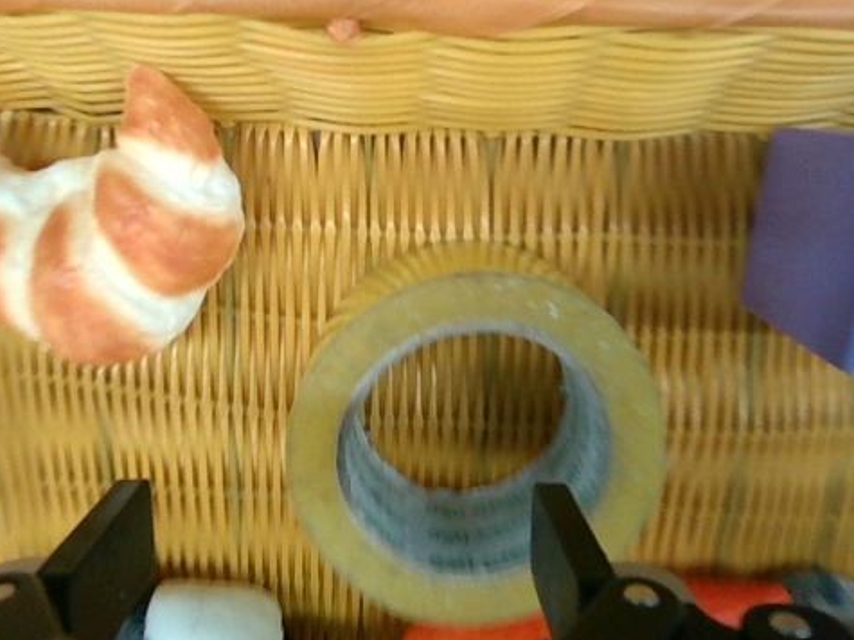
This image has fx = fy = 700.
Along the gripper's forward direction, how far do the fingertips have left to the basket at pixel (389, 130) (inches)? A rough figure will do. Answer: 3
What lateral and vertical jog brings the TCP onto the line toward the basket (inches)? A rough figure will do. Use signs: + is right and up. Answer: 0, 4
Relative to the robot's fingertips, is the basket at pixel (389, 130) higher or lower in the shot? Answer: higher
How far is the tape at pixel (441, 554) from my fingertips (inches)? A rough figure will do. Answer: 3
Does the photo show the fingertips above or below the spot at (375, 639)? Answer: above
